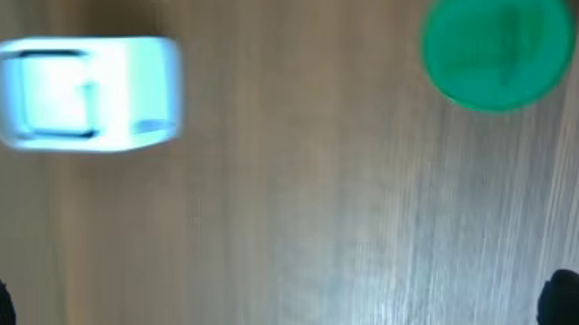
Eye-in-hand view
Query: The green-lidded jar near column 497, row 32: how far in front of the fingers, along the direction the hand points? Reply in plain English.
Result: Ignoring sideways offset, the green-lidded jar near column 497, row 32 is ahead of the fingertips along the gripper's pointing direction by 6.3 in.
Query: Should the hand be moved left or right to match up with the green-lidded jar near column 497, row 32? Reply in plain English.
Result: To line up with the green-lidded jar near column 497, row 32, the gripper must shift right.
